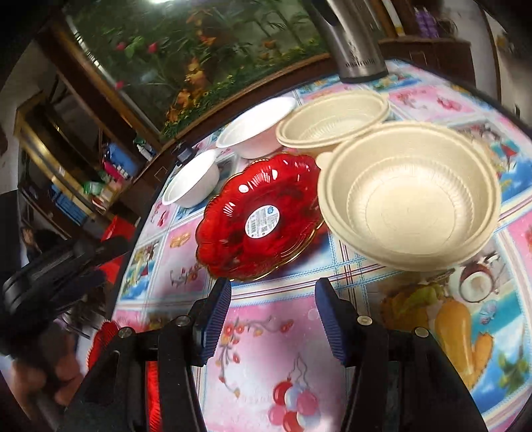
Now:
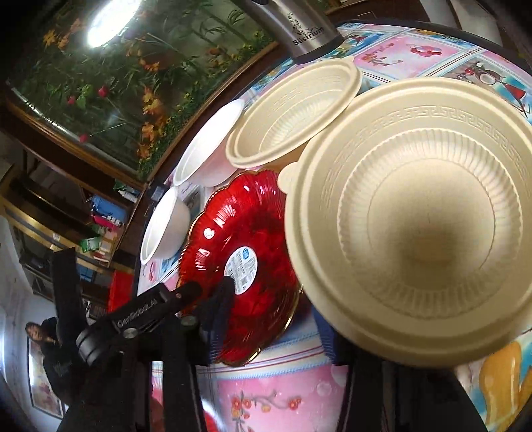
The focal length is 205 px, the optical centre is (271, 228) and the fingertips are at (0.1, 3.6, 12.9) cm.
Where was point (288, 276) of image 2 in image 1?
[303, 229]
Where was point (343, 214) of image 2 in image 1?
[352, 194]
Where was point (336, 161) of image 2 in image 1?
[357, 160]
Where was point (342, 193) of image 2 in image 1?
[354, 181]
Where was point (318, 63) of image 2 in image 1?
[361, 91]
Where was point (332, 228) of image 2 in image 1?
[344, 200]
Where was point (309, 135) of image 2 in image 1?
[341, 138]
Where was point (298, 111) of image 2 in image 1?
[335, 121]
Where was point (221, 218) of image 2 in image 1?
[255, 181]
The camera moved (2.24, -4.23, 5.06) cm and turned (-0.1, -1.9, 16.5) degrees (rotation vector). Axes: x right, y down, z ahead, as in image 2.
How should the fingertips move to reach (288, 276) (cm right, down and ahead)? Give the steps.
In image 1: (303, 229)
Lens distortion: small
Without the rotation = (303, 229) rotated by (0.1, 1.9, -16.5) degrees = (309, 218)
Disparity in y = 218 - 276 = -58 px
Pixels from centre = 218 - 228 = -10 px
Depth = (focal length * move down - pixels from centre * move ahead) / disparity = (205 * (-4.23) - (-10) * 5.06) / (-58) = (-867.15 - (-50.6)) / (-58) = -816.55 / (-58) = 14.1 cm
Right of the camera = (x - centre x) * depth / focal length = (288 - 271) * 14.1 / 205 = 1.2 cm
Down from the camera = (y - centre y) * depth / focal length = (276 - 228) * 14.1 / 205 = 3.3 cm
Offset = (right, down, depth) - fingertips = (1.2, 3.3, 14.1) - (0.1, 3.6, 12.9) = (1.1, -0.3, 1.2) cm
Would closing now pinch that exact spot? maybe
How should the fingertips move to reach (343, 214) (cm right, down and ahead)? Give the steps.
In image 1: (352, 194)
Lens distortion: too large to triangulate
Depth ~ 12.0 cm
Right of the camera ~ 4.4 cm
Down from the camera ~ -0.9 cm
Offset = (right, down, depth) - fingertips = (4.4, -0.9, 12.0) - (0.1, 3.6, 12.9) = (4.3, -4.5, -0.9) cm
Would closing now pinch that exact spot? no
